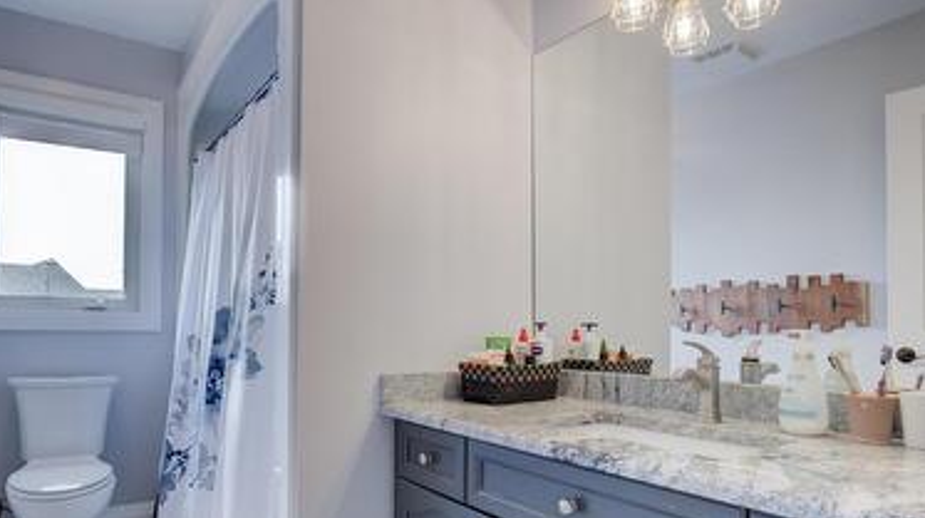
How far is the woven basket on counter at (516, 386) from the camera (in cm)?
169.9
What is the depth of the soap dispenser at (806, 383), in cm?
123.6
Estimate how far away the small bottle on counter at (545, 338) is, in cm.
184.8
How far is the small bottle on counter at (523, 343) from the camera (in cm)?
180.6
